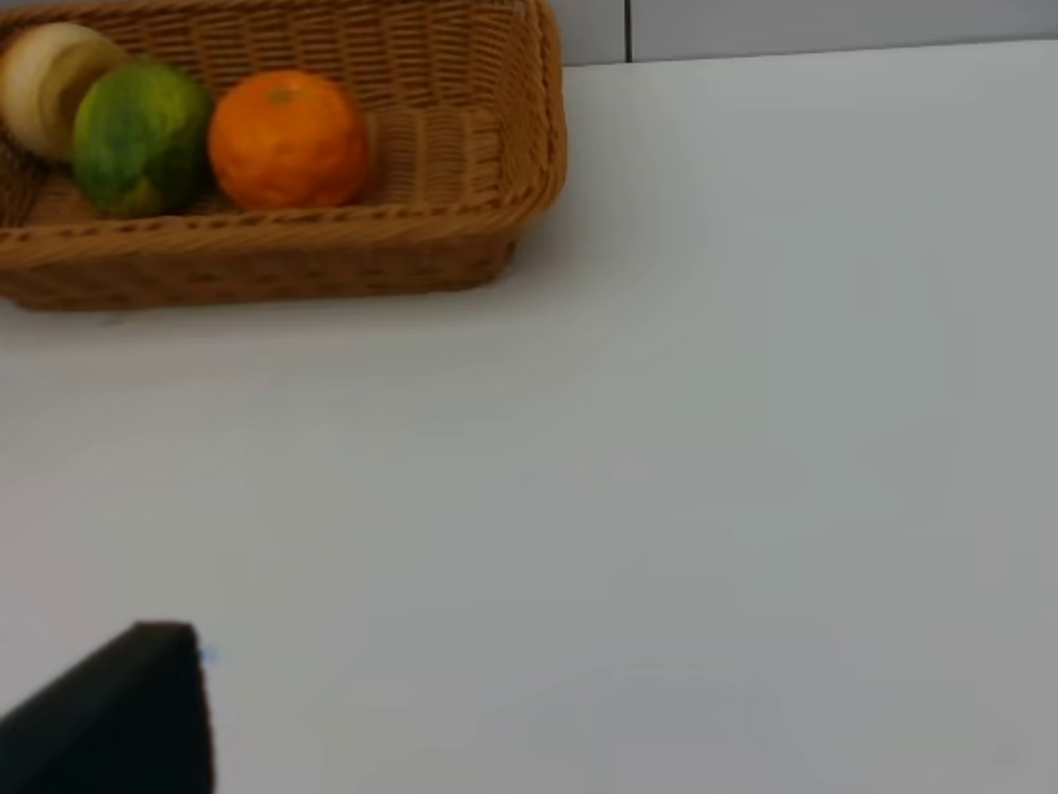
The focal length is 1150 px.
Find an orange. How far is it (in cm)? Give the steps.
Pixel: (287, 134)
Edge pixels: (208, 142), (365, 137)
Span in the image = √((365 - 208)² + (142 - 137)²) = 157 px
Actual span ≈ 7.1 cm
Distance from the camera = focal length × actual span / span in the image = 1150 × 7.1 / 157 = 52.0 cm
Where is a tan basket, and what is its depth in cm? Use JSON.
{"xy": [451, 67], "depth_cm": 61.9}
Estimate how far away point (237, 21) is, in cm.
59.9
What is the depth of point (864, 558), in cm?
43.9
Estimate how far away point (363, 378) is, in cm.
51.0
